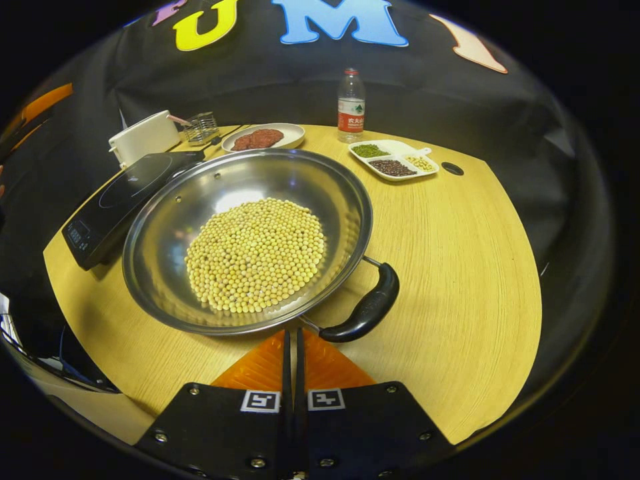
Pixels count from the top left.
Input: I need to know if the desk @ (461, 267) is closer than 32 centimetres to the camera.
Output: Yes
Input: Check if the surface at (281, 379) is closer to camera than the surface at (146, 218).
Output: Yes
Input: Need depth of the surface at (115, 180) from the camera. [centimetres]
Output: 31.6 centimetres
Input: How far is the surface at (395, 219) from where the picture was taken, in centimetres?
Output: 28.6 centimetres
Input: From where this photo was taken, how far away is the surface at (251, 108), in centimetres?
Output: 55.8 centimetres
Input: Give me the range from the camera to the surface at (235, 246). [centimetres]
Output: 23.6 centimetres
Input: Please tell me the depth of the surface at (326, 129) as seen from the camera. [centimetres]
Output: 54.1 centimetres
